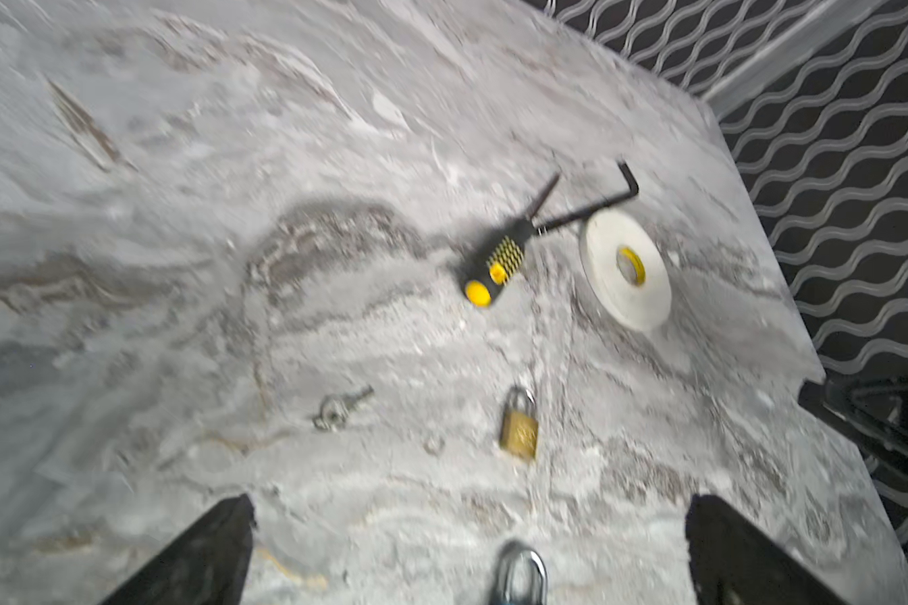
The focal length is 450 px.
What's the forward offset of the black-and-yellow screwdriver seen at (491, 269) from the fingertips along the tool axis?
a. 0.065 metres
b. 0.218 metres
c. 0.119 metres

b

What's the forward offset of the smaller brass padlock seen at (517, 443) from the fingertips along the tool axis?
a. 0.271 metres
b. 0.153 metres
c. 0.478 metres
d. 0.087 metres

b

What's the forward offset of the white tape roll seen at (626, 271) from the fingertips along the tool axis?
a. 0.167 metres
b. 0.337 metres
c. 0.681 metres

b

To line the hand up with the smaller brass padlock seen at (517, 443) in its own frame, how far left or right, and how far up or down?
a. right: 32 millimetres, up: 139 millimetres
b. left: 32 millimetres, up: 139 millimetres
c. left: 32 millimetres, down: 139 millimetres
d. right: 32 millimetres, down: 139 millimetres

d

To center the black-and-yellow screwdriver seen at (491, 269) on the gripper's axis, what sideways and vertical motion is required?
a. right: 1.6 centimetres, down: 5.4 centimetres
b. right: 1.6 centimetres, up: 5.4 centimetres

a

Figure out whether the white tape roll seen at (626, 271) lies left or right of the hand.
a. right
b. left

a

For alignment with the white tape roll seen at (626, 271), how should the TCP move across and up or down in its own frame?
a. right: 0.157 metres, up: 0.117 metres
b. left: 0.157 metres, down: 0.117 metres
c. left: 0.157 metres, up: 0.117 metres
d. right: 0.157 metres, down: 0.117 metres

d

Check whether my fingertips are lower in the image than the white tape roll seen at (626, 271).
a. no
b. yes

b

